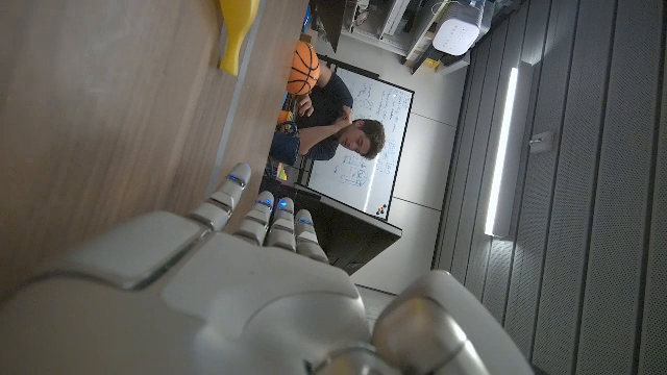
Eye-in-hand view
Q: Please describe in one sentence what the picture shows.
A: The picture is a sideways view past a pale robotic hand over a wooden surface, with a person, a ball and a whiteboard covered in writing in the background.
Q: What's the range from the camera to the point at (428, 121)?
A: 240.9 centimeters
Q: As seen in the photo, which lies farther from the camera: the orange toy basketball at (303, 67) or the point at (454, 39)?
A: the point at (454, 39)
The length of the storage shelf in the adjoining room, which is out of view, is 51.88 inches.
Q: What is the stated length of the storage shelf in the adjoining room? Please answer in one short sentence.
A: The stated length of the storage shelf is 51.88 inches.
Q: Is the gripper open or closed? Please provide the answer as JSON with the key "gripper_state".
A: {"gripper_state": "open"}
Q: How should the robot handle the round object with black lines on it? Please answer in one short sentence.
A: It should wrap its fingers evenly around the ball so that it does not roll away.
